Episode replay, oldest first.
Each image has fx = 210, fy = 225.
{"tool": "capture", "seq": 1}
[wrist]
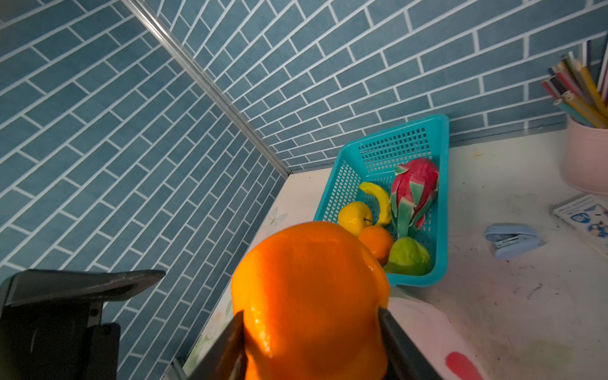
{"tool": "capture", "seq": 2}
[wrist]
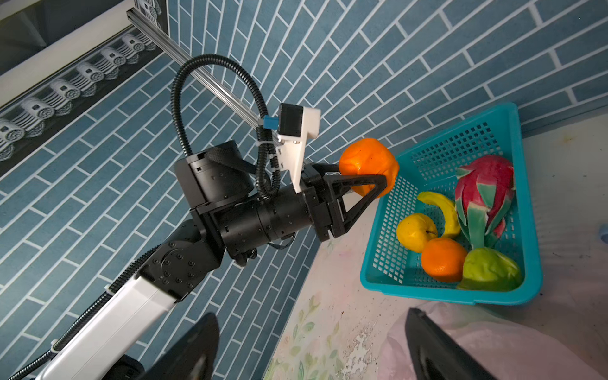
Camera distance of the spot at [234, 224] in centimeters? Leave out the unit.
23.5
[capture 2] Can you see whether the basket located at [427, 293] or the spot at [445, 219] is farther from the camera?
spot at [445, 219]
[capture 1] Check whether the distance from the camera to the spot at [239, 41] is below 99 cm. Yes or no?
Yes.
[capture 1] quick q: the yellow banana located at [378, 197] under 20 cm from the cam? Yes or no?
No.
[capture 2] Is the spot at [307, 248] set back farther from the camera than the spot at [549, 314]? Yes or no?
Yes.
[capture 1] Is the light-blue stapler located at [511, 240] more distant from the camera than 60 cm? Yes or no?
No.
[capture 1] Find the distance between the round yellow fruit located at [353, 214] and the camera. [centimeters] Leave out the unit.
47.7
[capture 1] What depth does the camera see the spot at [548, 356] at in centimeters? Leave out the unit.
25.8
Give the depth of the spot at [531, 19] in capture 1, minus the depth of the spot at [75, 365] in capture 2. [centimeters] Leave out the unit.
11.8
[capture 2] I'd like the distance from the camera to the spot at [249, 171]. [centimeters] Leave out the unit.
23.1
